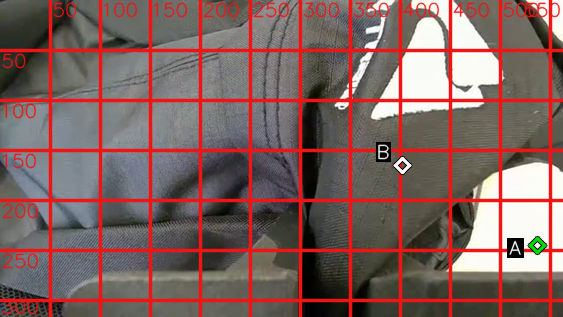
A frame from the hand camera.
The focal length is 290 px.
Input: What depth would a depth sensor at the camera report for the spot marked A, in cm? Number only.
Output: 35.9
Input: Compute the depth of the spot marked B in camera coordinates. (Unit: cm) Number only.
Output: 7.4
